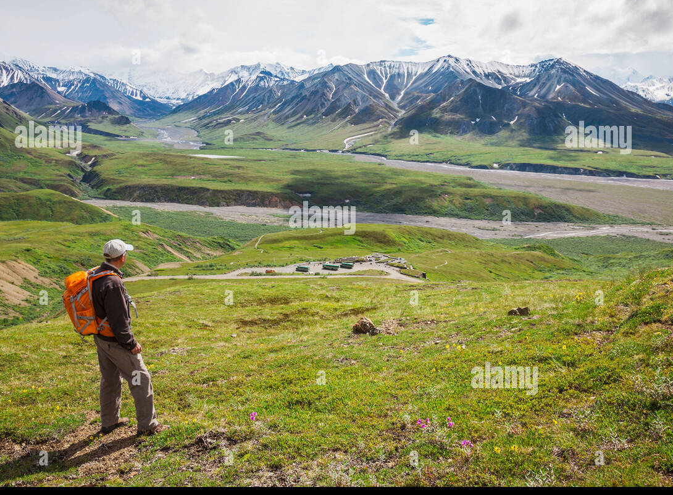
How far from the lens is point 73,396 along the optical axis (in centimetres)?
1517

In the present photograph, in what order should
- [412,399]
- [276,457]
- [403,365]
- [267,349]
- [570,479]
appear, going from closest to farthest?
[570,479] → [276,457] → [412,399] → [403,365] → [267,349]

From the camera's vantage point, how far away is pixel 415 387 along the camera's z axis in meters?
14.4

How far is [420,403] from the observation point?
42.5ft

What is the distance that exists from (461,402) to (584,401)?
3.24 meters

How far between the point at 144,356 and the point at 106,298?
40.5 feet

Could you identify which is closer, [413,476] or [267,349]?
[413,476]

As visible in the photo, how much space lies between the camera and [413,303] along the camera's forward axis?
34.4m

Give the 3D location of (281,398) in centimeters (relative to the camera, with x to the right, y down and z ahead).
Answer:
(-192, 527, 1432)

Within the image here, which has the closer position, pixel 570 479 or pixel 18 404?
pixel 570 479

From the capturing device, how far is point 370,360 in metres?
18.2

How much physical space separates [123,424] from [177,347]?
11598 millimetres

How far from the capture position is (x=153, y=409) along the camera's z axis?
39.5 ft

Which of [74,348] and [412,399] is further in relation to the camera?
[74,348]

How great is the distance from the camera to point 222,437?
11.7 meters

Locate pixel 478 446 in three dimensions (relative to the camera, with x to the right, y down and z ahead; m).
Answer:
(3.47, 4.91, 10.30)

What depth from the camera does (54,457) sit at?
1088 centimetres

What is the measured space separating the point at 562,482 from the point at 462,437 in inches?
102

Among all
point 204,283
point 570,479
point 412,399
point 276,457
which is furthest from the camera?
point 204,283

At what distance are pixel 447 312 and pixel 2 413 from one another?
2225 cm

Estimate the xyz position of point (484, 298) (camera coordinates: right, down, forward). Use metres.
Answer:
(11.50, 4.02, 32.68)

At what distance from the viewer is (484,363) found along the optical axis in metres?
15.4

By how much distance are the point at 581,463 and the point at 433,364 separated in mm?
7314
